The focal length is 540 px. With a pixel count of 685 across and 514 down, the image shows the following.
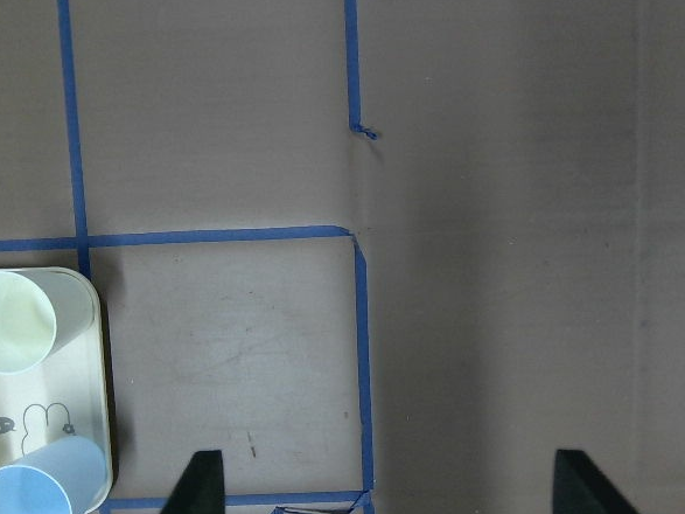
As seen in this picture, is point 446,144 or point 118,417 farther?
point 118,417

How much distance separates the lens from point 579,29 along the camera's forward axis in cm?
44.7

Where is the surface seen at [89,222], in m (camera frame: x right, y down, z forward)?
(-0.219, -0.030, 0.474)

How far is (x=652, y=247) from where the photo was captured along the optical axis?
460 mm

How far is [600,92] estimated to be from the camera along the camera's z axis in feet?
1.479

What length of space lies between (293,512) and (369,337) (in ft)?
0.576

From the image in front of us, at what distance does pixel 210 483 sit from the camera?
13.1 cm

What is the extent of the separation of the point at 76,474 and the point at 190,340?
5.34 inches

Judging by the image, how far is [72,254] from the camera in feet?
1.565

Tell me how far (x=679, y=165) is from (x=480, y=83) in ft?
0.601

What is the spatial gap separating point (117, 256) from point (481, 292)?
1.044 ft

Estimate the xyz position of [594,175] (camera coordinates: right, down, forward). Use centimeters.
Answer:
(21.4, -6.9, 45.6)

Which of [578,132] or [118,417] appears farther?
[118,417]

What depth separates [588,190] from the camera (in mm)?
458

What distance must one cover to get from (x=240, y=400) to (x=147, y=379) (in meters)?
0.085

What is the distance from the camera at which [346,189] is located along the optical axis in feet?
1.521

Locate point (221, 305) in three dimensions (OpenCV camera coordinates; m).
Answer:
(-0.106, 0.043, 0.475)

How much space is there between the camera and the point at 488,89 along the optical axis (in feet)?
1.486

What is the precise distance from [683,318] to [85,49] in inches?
22.05

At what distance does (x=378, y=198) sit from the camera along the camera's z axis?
1.520 feet
